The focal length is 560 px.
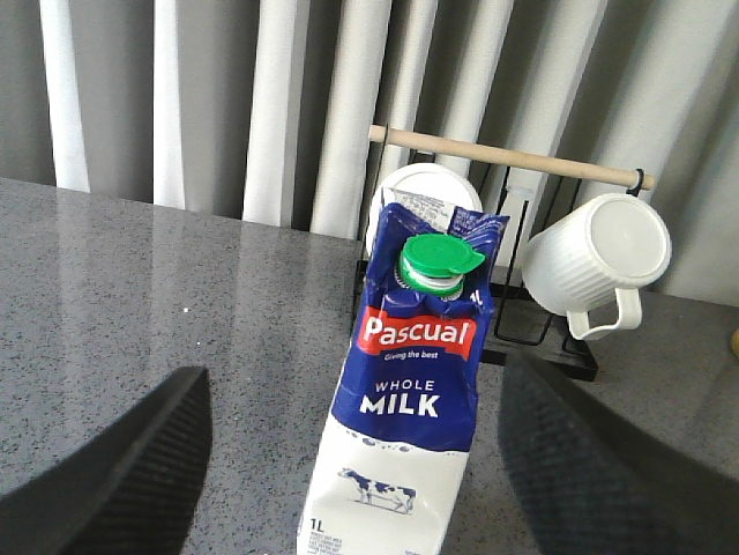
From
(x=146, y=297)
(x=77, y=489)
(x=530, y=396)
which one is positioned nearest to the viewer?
(x=77, y=489)

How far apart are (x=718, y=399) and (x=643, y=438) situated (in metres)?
0.523

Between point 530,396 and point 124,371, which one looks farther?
point 124,371

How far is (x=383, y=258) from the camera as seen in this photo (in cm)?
24.4

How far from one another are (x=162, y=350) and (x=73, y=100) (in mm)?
331

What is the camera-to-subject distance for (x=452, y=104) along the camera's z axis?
591mm

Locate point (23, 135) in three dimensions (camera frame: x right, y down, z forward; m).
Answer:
(-0.415, -0.139, 0.683)

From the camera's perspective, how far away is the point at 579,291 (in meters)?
0.449

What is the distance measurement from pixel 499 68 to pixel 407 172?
0.238m

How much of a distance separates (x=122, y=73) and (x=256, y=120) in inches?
6.16

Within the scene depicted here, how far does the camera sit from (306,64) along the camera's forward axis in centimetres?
59.7

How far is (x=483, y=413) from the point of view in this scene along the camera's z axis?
0.444m

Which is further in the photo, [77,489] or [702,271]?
[702,271]

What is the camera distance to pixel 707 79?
0.586 meters

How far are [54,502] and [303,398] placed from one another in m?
0.366

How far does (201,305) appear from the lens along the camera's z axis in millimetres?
508

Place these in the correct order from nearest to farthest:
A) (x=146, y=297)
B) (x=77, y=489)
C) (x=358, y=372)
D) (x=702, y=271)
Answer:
(x=77, y=489), (x=358, y=372), (x=146, y=297), (x=702, y=271)

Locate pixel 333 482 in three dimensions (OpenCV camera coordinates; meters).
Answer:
(-0.018, 0.112, 0.276)

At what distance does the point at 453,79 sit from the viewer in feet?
1.923

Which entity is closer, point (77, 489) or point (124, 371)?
point (77, 489)

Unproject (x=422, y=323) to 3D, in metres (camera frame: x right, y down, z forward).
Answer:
(0.022, 0.030, 0.238)

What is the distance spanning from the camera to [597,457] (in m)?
0.076

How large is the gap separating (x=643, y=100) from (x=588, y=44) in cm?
8.3
